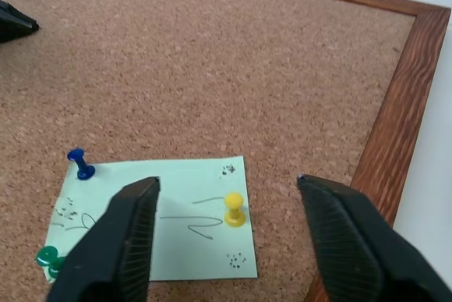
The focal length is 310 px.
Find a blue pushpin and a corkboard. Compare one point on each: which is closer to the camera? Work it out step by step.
Blue pushpin: at (79, 165), depth ≈ 12.5 cm
Corkboard: at (210, 72), depth ≈ 17.0 cm
Compare the depths: 12.5 < 17.0
Closer to the camera: blue pushpin
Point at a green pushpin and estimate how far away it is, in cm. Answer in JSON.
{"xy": [47, 258], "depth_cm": 9.7}
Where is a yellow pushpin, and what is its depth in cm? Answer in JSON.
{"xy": [232, 209], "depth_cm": 10.9}
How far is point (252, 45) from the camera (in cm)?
18.5
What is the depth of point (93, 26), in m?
0.204
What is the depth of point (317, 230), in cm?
9.5
